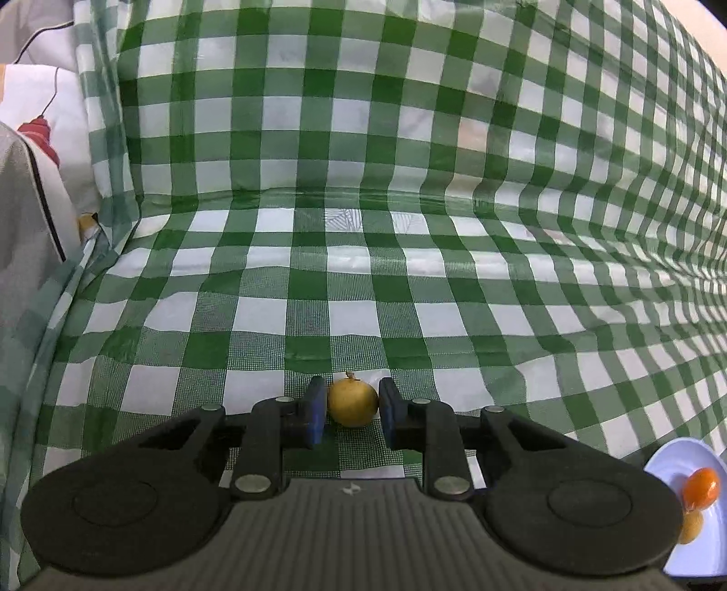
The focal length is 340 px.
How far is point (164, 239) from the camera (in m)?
0.256
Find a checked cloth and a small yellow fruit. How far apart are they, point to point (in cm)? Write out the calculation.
Checked cloth: at (475, 204), depth ≈ 33.7 cm
Small yellow fruit: at (352, 398), depth ≈ 13.7 cm
Offset across the image ≈ 19.7 cm
Depth offset = 33.7 - 13.7 = 20.0 cm
Straight-line distance = sqrt(offset across the image^2 + depth offset^2) = sqrt(19.7^2 + 20.0^2) = 28.1 cm
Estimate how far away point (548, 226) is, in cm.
34.8
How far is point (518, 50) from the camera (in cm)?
23.2
